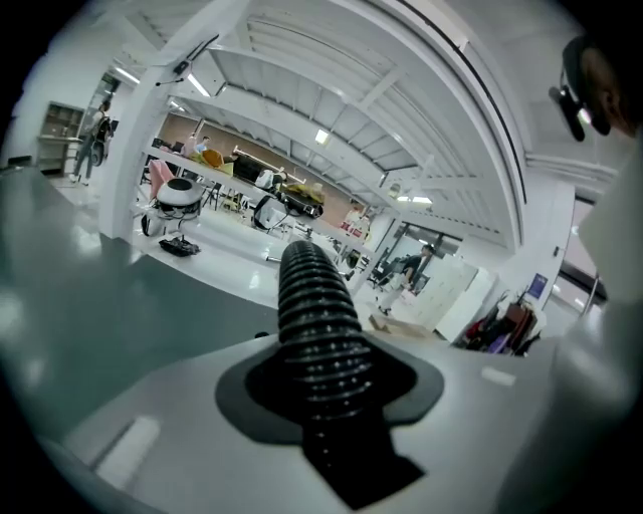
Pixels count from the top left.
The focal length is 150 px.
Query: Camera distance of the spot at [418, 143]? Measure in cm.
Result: approx. 187.1 cm
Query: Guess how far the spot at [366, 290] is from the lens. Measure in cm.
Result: approx. 368.0 cm
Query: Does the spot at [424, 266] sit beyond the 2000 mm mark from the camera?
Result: yes
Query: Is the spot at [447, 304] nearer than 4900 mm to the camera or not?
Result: yes
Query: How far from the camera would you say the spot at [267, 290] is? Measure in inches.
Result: approx. 57.3 in
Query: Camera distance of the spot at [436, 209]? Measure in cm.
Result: approx. 373.4 cm
